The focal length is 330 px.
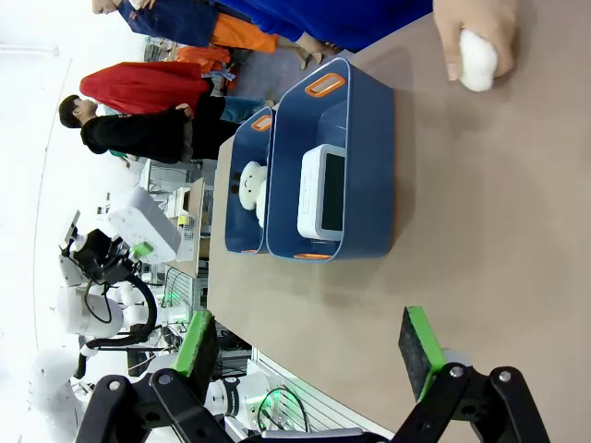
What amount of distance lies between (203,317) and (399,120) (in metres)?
0.41

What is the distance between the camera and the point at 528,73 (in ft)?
0.90

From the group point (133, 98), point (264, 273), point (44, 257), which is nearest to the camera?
point (264, 273)

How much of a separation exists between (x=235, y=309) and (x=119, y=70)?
189.4 centimetres

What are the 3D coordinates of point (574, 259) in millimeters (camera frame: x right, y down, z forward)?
(255, 30, 231)

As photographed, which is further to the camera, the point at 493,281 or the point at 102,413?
the point at 493,281

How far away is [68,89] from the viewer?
132.62 inches

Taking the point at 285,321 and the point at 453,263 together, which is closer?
the point at 453,263

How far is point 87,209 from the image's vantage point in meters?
3.50

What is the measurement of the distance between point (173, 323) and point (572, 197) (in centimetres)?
211.4

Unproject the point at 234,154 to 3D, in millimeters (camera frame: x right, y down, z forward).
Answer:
(-142, -165, 738)

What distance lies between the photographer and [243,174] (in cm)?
73.0

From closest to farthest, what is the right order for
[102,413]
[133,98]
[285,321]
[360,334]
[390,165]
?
[102,413] → [390,165] → [360,334] → [285,321] → [133,98]

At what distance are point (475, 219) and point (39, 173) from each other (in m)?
4.46

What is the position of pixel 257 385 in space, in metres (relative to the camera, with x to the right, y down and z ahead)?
(-0.126, 0.504, 0.984)

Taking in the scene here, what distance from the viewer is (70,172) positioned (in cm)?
341.8

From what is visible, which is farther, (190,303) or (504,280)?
(190,303)

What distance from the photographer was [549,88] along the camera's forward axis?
0.25m

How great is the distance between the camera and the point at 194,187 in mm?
2115

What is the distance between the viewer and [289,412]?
0.89m

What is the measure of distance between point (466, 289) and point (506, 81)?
0.24 metres

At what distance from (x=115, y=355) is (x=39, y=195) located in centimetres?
216.7

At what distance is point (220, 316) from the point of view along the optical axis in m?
0.99
